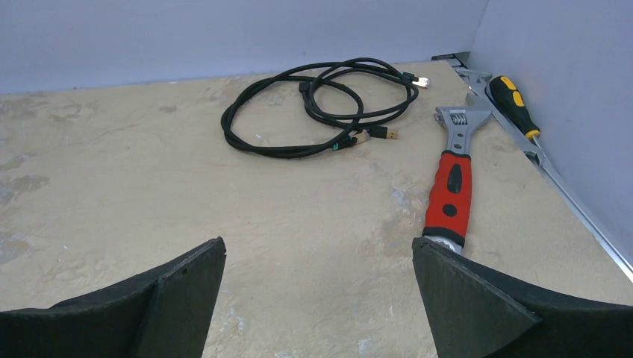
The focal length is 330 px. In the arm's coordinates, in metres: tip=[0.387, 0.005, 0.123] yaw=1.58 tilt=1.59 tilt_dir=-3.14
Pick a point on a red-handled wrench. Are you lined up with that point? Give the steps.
Red-handled wrench: pixel (462, 119)
Where the gripper would land, going straight down: (325, 330)
Error right in the image ≈ 0.162 m
Error up in the image ≈ 0.228 m
Image right, in the arm's axes = (cos(yaw), sin(yaw)) = (cos(1.58), sin(1.58)) = (-0.009, 1.000)
Image up, in the arm's axes = (-sin(yaw), cos(yaw)) = (-1.000, -0.009)
Move = error right * image right + error up * image up = 0.162 * (-0.009, 1.000) + 0.228 * (-1.000, -0.009) = (-0.229, 0.160) m
Target = tip + move = (0.387, 0.005) + (-0.229, 0.160) = (0.158, 0.165) m
Length of the move = sqrt((-0.229)^2 + 0.160^2) = 0.279 m
Lined up (within 0.02 m)? 0.279 >= 0.02, so no
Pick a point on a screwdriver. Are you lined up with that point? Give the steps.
Screwdriver: pixel (504, 95)
Where the gripper would land, going straight down: (325, 330)
Error right in the image ≈ 0.240 m
Error up in the image ≈ 0.294 m
Image right, in the arm's axes = (cos(yaw), sin(yaw)) = (cos(1.58), sin(1.58)) = (-0.009, 1.000)
Image up, in the arm's axes = (-sin(yaw), cos(yaw)) = (-1.000, -0.009)
Move = error right * image right + error up * image up = 0.240 * (-0.009, 1.000) + 0.294 * (-1.000, -0.009) = (-0.296, 0.237) m
Target = tip + move = (0.387, 0.005) + (-0.296, 0.237) = (0.091, 0.242) m
Length of the move = sqrt((-0.296)^2 + 0.237^2) = 0.379 m
Lined up (within 0.02 m)? 0.379 >= 0.02, so no
